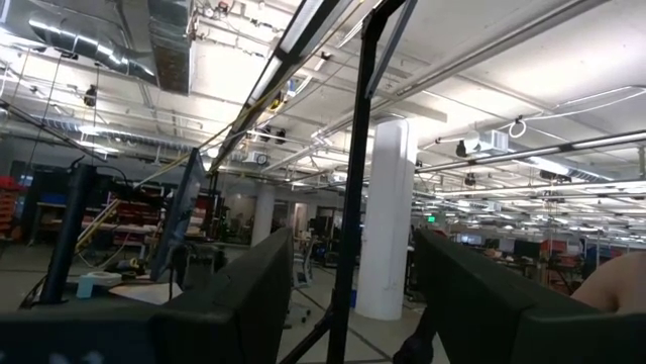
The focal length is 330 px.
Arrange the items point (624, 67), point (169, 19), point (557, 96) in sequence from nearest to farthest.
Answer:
1. point (169, 19)
2. point (624, 67)
3. point (557, 96)

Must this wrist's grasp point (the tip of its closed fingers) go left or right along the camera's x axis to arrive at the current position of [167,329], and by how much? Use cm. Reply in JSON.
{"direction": "left", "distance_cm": 2.7}

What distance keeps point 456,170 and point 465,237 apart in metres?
0.969

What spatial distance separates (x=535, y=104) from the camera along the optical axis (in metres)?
2.944

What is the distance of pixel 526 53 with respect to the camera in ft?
7.564

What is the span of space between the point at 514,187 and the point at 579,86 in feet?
7.093

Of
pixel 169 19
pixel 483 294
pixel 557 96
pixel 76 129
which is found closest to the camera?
pixel 483 294

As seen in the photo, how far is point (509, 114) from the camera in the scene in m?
3.203

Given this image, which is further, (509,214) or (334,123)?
(509,214)

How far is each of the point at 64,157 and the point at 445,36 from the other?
4.713m

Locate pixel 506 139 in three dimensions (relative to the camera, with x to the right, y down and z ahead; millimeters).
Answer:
(1923, -490, 3471)

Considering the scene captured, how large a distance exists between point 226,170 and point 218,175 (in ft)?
0.427

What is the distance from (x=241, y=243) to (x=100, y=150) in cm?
228.5

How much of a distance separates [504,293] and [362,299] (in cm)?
347.5

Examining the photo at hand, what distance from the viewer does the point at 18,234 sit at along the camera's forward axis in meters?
3.910

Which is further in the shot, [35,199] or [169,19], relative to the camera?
[35,199]

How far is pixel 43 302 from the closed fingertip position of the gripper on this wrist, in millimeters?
1107

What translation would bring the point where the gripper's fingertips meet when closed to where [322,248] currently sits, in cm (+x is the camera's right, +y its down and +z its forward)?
(-5.9, 84.9, 439.9)

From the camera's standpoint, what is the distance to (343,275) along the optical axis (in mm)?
739

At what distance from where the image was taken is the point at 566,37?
2.113 meters

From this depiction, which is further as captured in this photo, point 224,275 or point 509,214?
point 509,214

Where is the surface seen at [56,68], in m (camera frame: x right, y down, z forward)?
(-2.730, -1.178, 3.270)

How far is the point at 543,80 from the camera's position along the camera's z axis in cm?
259.6

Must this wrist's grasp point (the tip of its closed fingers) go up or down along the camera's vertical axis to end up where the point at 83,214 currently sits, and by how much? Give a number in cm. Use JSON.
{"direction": "down", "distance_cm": 6.7}

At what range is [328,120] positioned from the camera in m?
3.764

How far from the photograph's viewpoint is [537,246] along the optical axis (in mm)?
4497

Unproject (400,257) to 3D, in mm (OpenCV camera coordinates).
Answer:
(737, 718, 3251)
